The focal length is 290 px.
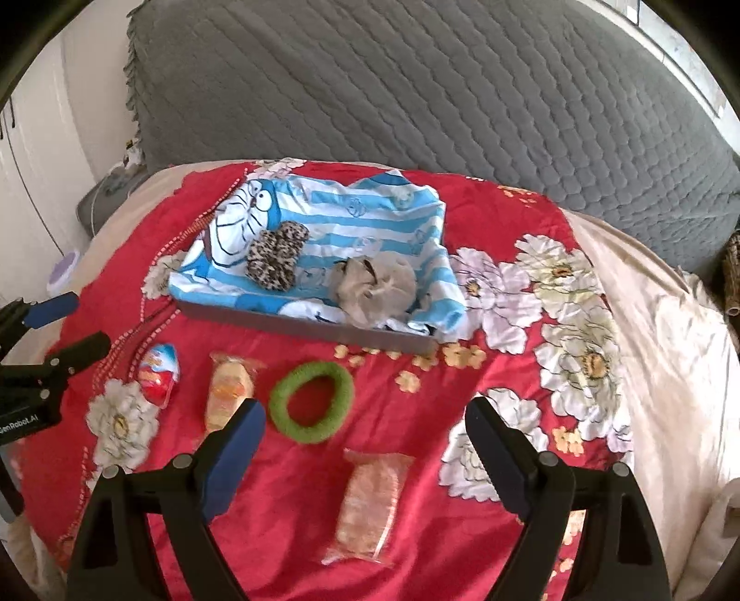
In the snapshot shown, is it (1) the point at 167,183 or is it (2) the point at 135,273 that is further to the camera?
(1) the point at 167,183

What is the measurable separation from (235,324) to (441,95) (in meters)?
0.554

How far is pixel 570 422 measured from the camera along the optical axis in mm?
221

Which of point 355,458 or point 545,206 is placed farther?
point 545,206

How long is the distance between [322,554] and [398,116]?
683mm

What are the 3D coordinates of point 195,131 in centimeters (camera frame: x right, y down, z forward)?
(-42.9, -47.7, 49.2)

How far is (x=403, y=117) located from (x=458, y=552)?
0.676 metres

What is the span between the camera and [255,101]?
44.9 cm

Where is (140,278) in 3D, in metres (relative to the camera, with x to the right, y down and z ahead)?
(-0.340, -0.066, 0.323)

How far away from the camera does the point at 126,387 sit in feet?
0.804

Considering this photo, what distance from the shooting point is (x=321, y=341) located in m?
0.291

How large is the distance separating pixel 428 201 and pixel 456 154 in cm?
27.6

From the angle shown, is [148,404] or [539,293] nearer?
[148,404]

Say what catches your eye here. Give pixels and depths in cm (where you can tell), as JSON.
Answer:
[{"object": "beige scrunchie", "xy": [377, 289], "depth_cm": 25.6}, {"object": "blue striped cloth", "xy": [361, 217], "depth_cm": 39.7}, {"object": "red flowered bedspread", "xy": [416, 416], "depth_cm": 24.2}, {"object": "leopard scrunchie", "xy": [276, 260], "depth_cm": 31.9}, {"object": "green ring", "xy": [312, 401]}, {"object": "tray", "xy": [305, 326], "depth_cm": 27.4}]

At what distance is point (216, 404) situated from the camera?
0.226m

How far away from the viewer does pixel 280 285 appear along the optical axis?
315 millimetres

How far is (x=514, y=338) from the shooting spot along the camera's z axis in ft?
0.910

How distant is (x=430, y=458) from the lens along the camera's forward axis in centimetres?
21.7
